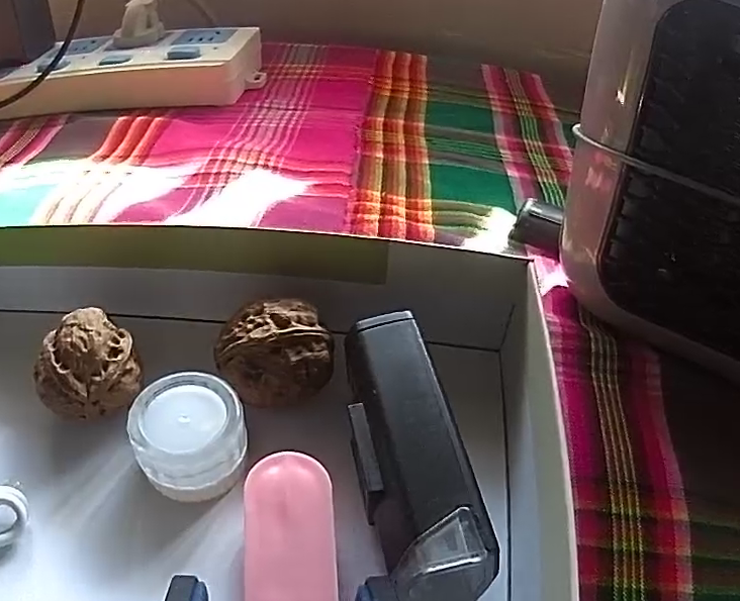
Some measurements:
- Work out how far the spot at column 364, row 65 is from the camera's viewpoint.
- 0.375 meters
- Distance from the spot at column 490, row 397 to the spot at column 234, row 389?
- 0.069 meters
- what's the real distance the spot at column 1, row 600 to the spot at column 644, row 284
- 0.192 meters
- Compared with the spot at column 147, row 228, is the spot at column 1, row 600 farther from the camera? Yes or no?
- No
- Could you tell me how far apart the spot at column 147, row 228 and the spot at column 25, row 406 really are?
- 0.061 meters
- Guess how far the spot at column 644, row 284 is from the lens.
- 0.174 meters
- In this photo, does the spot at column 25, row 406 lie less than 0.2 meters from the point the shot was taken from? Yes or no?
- Yes
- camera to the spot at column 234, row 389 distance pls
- 0.147 meters
